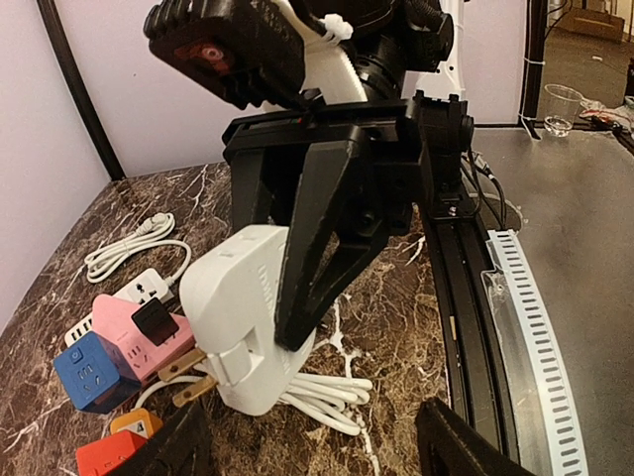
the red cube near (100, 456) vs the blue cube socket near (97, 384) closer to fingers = the red cube
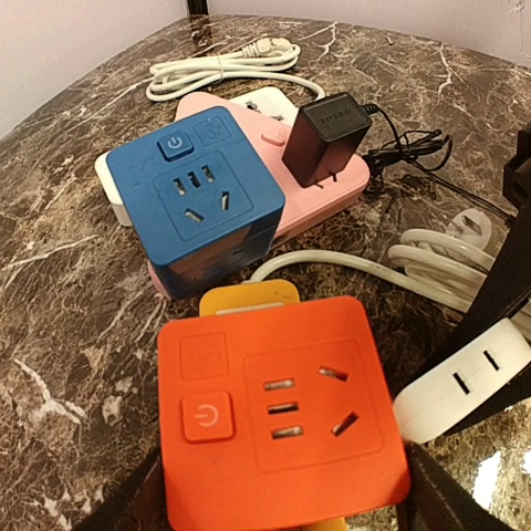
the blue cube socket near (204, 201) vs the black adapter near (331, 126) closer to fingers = the blue cube socket
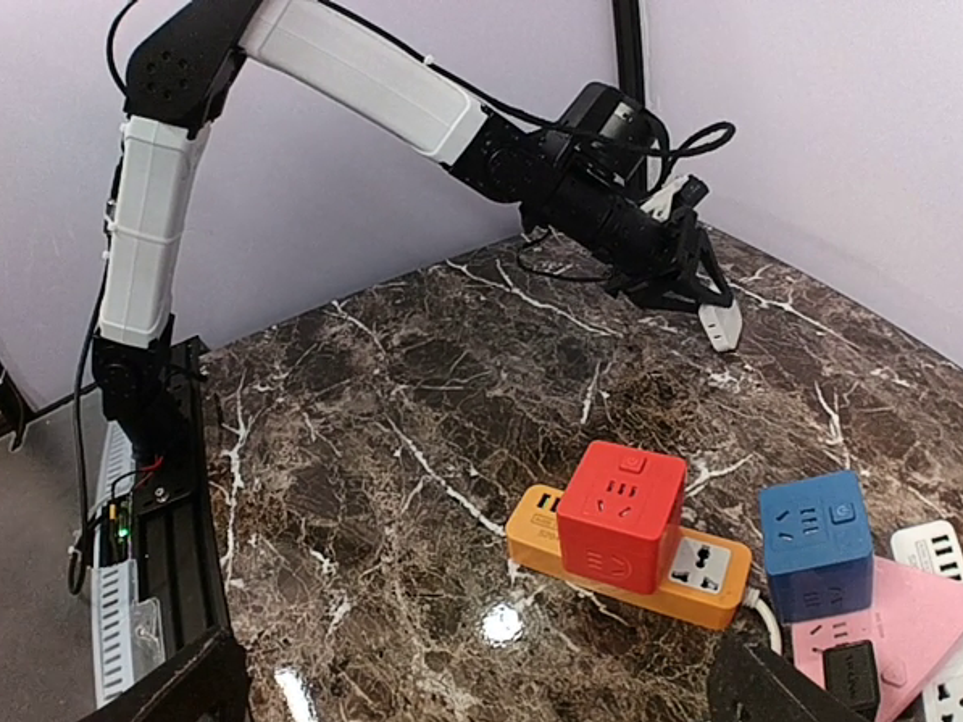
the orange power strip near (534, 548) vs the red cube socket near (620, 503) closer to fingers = the red cube socket
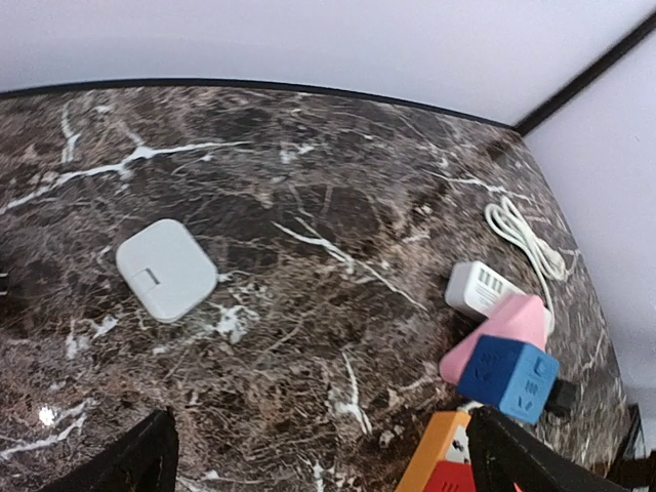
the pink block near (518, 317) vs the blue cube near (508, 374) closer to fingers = the blue cube
